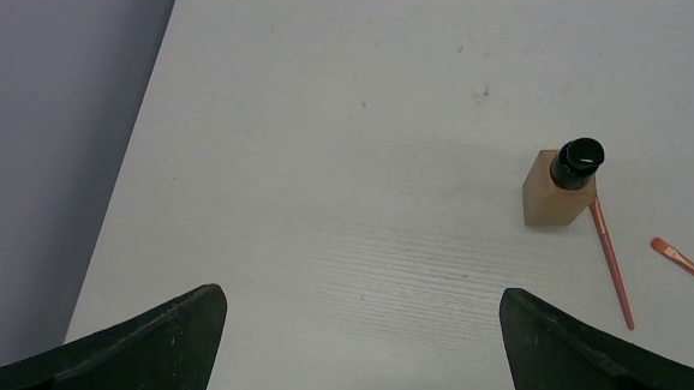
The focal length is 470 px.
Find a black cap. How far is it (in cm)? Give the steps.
Pixel: (580, 157)
Endpoints: (560, 185), (593, 140)
Apparent span = √((593 - 560)² + (185 - 140)²) = 56 px
Physical span ≈ 3.0 cm
Depth = focal length · physical span / apparent span = 470 · 3.0 / 56 = 25.2 cm
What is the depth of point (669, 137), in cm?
33.6
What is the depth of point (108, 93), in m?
0.408
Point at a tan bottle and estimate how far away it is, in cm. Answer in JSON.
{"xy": [558, 187], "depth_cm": 26.8}
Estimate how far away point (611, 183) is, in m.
0.334
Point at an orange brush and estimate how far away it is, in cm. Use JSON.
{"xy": [660, 246], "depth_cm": 31.8}
